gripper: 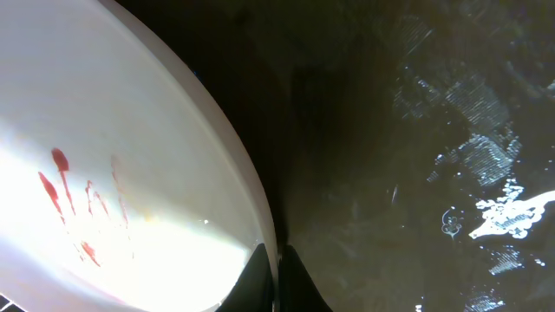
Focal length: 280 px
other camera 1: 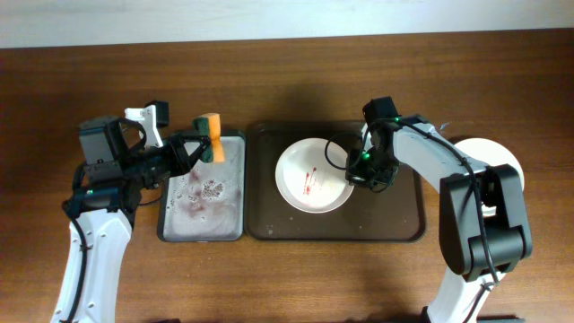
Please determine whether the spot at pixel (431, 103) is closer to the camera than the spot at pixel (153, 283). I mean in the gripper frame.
yep
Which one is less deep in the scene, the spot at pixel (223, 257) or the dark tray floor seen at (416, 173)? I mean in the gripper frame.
Of the dark tray floor seen at (416, 173) and the spot at pixel (223, 257), the one nearer the lens is the dark tray floor seen at (416, 173).
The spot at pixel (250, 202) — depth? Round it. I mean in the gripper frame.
The image puts the spot at pixel (250, 202) at a depth of 4 inches.
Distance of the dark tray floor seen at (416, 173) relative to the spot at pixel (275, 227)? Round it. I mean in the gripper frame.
The dark tray floor seen at (416, 173) lies at a distance from the spot at pixel (275, 227) of about 2 inches.
